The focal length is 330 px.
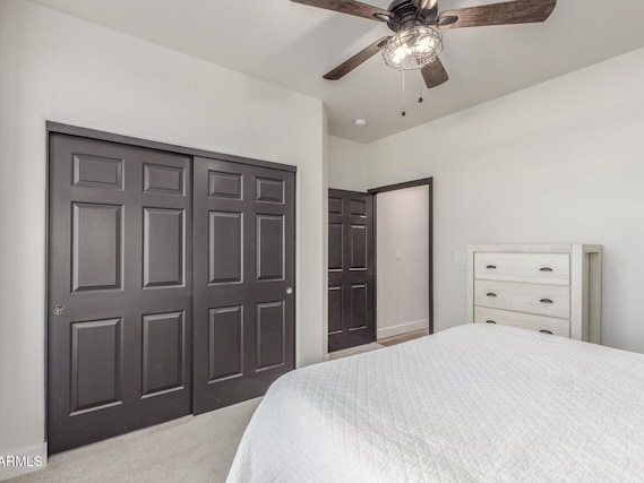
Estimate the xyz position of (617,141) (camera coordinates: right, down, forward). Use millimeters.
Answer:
(2130, -718, 2381)

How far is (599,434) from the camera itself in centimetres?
89

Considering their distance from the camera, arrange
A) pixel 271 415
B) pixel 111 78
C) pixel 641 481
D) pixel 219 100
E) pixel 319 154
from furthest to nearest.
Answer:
1. pixel 319 154
2. pixel 219 100
3. pixel 111 78
4. pixel 271 415
5. pixel 641 481

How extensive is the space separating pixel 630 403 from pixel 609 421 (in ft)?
0.64

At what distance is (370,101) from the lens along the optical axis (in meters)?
3.11

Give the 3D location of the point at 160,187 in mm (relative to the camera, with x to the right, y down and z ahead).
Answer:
(-1143, -384, 2350)

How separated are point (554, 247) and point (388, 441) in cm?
212

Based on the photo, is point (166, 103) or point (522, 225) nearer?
point (166, 103)

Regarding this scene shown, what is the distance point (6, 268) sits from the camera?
1.82m

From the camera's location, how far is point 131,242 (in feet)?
7.32

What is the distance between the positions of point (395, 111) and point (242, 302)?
7.73 feet

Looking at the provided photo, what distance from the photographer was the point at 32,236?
1.90m

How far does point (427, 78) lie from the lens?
205 cm

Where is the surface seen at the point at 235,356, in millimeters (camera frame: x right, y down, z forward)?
(-687, 922, 2654)

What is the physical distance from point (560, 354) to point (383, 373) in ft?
2.84

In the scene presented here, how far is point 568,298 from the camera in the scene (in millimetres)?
2245

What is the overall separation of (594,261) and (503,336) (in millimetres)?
1258

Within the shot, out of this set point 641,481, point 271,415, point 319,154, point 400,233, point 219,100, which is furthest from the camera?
point 400,233

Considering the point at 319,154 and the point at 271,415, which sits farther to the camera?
the point at 319,154

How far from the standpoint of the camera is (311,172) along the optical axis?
311cm

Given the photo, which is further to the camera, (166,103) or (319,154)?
(319,154)

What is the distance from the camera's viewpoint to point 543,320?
7.78 feet

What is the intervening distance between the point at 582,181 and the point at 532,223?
463 mm
